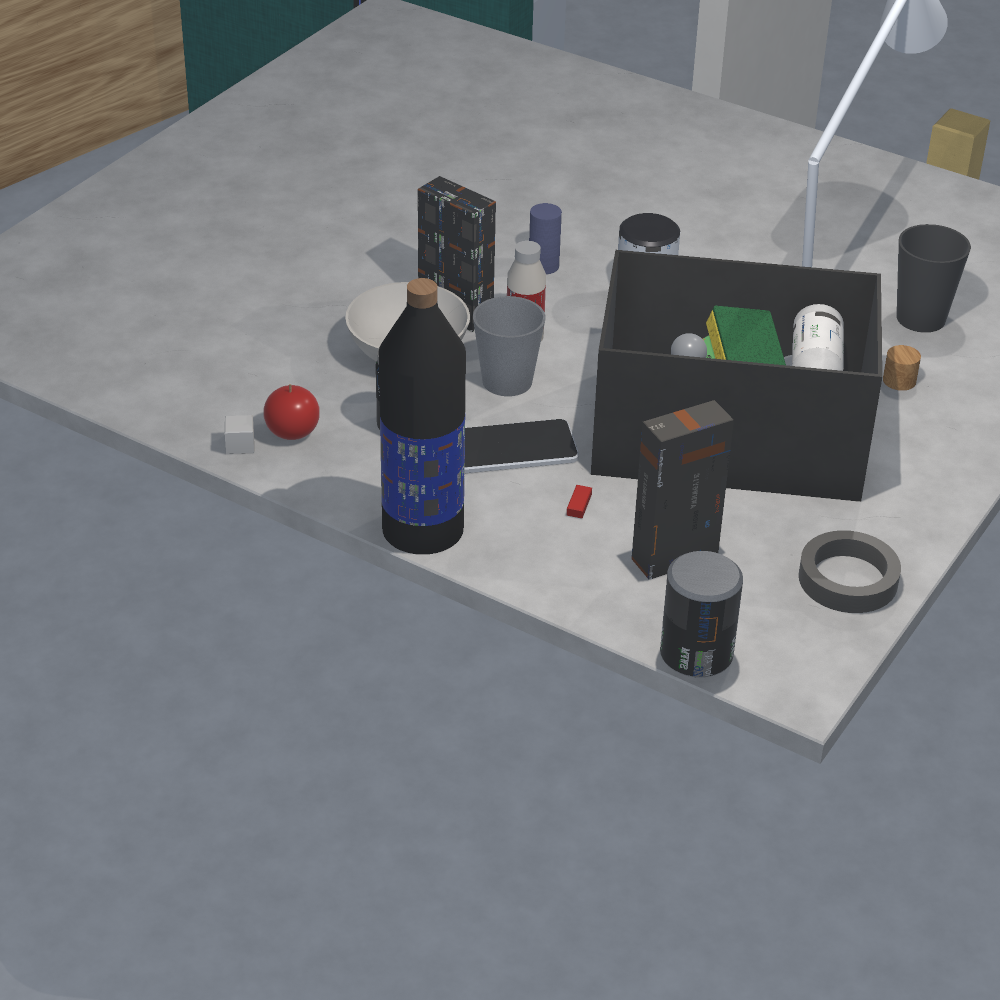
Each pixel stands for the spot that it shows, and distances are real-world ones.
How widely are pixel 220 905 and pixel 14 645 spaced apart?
0.640 metres

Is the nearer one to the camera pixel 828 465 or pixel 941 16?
pixel 828 465

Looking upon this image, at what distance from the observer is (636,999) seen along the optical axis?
2771 mm

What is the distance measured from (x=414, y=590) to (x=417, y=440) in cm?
131.0

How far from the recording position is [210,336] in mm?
2501

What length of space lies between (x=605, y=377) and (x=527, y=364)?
19.0 centimetres

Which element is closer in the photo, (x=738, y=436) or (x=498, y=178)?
(x=738, y=436)

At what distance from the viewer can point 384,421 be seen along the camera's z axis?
2.114m

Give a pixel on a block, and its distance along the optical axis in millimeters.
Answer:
(579, 501), 2254 millimeters

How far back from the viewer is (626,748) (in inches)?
123.15

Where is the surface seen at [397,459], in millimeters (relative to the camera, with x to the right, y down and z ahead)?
(-105, -42, 2127)

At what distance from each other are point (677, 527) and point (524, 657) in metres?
1.162

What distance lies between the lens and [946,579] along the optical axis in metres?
2.210

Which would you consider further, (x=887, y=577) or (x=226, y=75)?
(x=226, y=75)

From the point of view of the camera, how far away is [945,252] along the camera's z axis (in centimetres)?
253.5

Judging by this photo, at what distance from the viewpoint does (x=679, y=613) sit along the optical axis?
6.615 ft

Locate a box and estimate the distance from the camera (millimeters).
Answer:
[457,241], 2455 millimeters

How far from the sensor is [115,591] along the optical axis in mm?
3376

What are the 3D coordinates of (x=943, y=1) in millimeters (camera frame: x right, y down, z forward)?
(1096, -1231, 5112)
